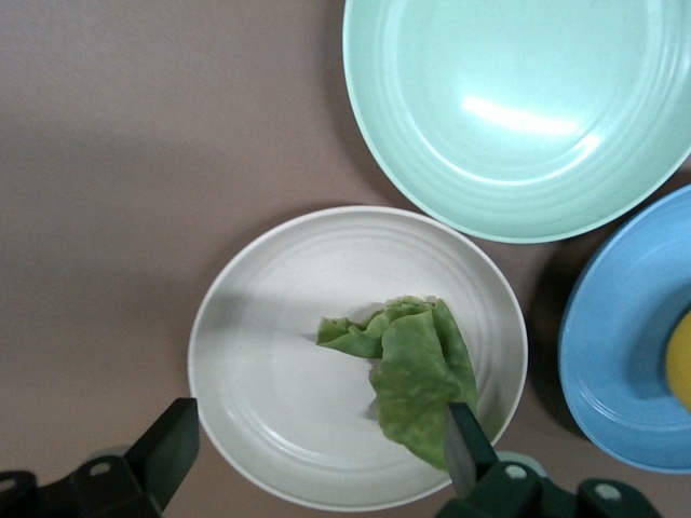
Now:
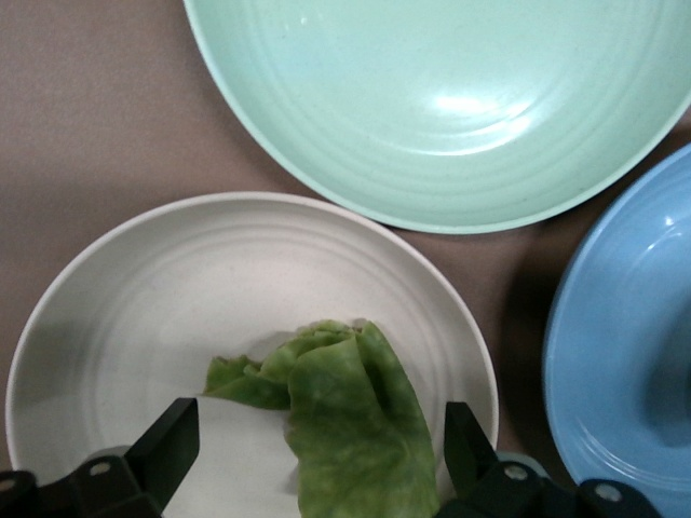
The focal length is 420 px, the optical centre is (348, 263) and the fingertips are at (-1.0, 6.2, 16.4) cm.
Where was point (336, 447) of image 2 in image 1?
[409, 386]
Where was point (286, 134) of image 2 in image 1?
[397, 163]
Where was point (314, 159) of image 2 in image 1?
[414, 182]
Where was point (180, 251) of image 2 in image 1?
[309, 242]
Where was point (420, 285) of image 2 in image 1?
[479, 275]
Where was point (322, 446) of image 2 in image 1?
[398, 385]
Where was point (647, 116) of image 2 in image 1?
[653, 167]
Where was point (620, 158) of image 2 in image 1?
[630, 195]
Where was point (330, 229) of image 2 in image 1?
[420, 232]
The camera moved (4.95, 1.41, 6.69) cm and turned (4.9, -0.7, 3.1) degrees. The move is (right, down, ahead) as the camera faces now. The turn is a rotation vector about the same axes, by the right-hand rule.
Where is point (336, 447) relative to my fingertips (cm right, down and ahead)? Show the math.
Same point in image 1: (409, 386)
Lens distortion: small
Corrected for the turn = (409, 386) rotated by (-4.9, 0.7, -3.1) degrees = (424, 423)
Parallax in x = 424 - 336 = 88 px
Pixels from centre = 424 - 348 = 76 px
Depth = (focal length · move right - pixels from centre · move ahead) / parallax = (420 · 4.95 - 76 · 6.69) / 88 = (2079 - 508.44) / 88 = 1570.56 / 88 = 17.8 cm
Right of the camera = (x - centre x) · depth / focal length = (336 - 348) · 17.8 / 420 = -0.5 cm
Down from the camera = (y - centre y) · depth / focal length = (447 - 263) · 17.8 / 420 = 7.8 cm
From the fingertips = (right, down, depth) - fingertips = (-0.5, 7.8, 17.8) - (-1.0, 6.2, 16.4) = (0.5, 1.6, 1.4) cm
Between the fingers? maybe
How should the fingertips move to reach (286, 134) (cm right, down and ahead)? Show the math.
Same point in image 1: (397, 163)
Lens distortion: small
Corrected for the turn = (397, 163) rotated by (-4.9, 0.7, -3.1) degrees = (397, 198)
Parallax in x = 397 - 286 = 111 px
Pixels from centre = 397 - 348 = 49 px
Depth = (focal length · move right - pixels from centre · move ahead) / parallax = (420 · 4.95 - 49 · 6.69) / 111 = (2079 - 327.81) / 111 = 1751.19 / 111 = 15.8 cm
Right of the camera = (x - centre x) · depth / focal length = (286 - 348) · 15.8 / 420 = -2.3 cm
Down from the camera = (y - centre y) · depth / focal length = (134 - 263) · 15.8 / 420 = -4.9 cm
From the fingertips = (right, down, depth) - fingertips = (-2.3, -4.9, 15.8) - (-1.0, 6.2, 16.4) = (-1.3, -11.1, -0.6) cm
Between the fingers? no
